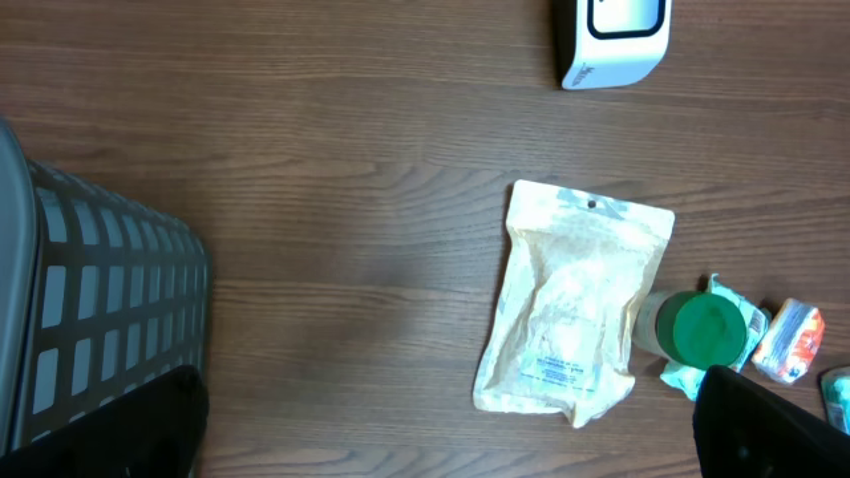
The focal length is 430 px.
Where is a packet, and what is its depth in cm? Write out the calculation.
Position in the image: (589, 238)
Opposite edges: (552, 412), (595, 196)
Apparent size = sqrt((595 - 552)^2 + (412 - 196)^2) = 220 px
Real size ≈ 21.6 cm
Distance from the camera = focal length * real size / apparent size = 430 * 21.6 / 220 = 42.2 cm
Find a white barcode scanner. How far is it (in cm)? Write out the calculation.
Position in the image: (612, 32)
Opposite edges: (557, 45), (667, 45)
Apparent size = 667 - 557 = 110 px
Real size ≈ 9.9 cm
Distance from the camera = focal length * real size / apparent size = 430 * 9.9 / 110 = 38.7 cm
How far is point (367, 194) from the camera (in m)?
0.430
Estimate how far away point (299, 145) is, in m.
0.428
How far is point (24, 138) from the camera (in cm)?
41.1
